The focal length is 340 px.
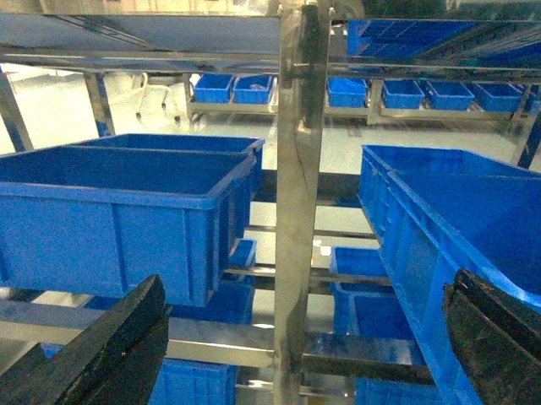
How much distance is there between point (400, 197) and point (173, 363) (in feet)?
1.825

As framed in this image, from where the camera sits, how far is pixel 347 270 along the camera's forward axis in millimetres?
1222

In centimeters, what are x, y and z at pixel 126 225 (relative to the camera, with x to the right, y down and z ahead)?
(-20.3, 2.0, 45.5)

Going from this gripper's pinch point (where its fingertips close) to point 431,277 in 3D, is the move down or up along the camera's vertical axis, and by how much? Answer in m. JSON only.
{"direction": "down", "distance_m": 0.059}

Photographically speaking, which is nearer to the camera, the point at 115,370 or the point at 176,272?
the point at 115,370

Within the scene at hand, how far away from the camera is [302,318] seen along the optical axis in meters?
0.409

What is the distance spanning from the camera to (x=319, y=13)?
258 mm

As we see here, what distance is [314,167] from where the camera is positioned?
0.311 m

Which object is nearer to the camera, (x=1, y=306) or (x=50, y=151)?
(x=1, y=306)

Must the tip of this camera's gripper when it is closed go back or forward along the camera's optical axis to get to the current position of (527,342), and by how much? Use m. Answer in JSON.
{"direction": "back", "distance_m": 0.027}

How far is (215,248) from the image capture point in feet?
1.580

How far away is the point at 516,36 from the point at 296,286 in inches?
13.33

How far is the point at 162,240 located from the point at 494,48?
1.594ft

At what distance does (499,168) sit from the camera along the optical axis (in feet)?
2.774

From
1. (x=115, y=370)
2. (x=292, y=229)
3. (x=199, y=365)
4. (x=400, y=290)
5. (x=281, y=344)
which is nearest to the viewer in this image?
(x=115, y=370)

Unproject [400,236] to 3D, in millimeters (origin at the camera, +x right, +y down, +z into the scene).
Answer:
(196, 42, 554)

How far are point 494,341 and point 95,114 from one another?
1.238m

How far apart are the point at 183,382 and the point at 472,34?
0.773 meters

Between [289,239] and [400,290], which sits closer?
[289,239]

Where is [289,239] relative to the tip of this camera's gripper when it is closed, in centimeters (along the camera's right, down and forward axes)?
(0.2, 0.6, 25.0)

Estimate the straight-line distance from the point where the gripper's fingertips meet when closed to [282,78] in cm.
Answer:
22.4

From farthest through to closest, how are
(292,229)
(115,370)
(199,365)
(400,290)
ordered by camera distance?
(199,365) → (400,290) → (292,229) → (115,370)

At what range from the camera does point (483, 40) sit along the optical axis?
375 mm

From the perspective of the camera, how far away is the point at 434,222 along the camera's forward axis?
397 mm

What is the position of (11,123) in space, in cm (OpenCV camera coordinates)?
(-82.9, -27.2, 105.3)

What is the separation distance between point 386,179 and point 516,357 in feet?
2.044

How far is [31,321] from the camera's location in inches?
18.81
